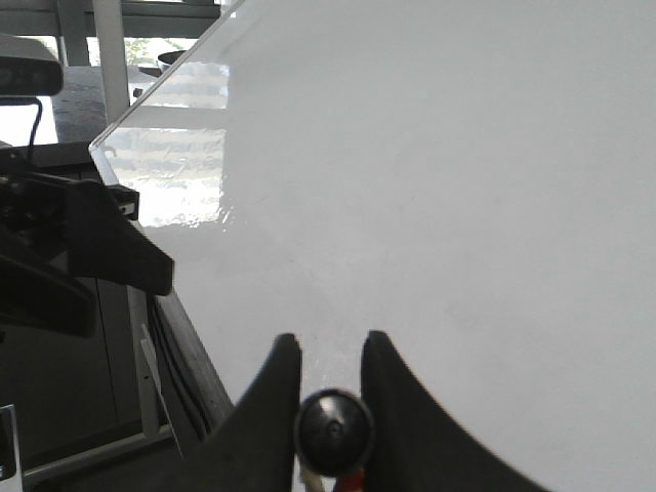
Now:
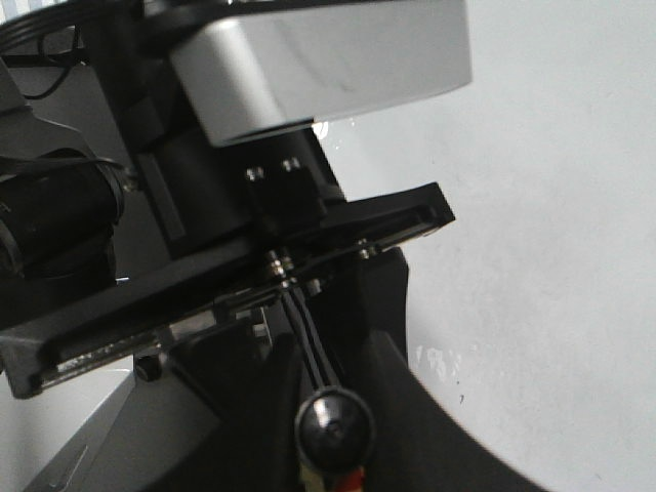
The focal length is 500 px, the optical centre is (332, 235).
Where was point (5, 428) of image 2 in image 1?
out of view
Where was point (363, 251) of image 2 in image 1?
moved
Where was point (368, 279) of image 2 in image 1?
moved
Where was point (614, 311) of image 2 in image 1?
[430, 374]
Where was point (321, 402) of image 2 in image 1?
moved
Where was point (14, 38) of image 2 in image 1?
moved
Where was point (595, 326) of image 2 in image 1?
hidden
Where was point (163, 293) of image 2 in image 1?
moved
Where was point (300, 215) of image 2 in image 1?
moved
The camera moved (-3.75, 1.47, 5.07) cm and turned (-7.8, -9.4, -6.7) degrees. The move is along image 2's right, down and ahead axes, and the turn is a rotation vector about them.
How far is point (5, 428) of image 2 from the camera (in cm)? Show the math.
Same point in image 1: out of view, so can't triangulate
Depth ≈ 38.2 cm
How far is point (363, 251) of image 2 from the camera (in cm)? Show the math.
Same point in image 1: it moved, so can't triangulate
Depth ≈ 17.1 cm
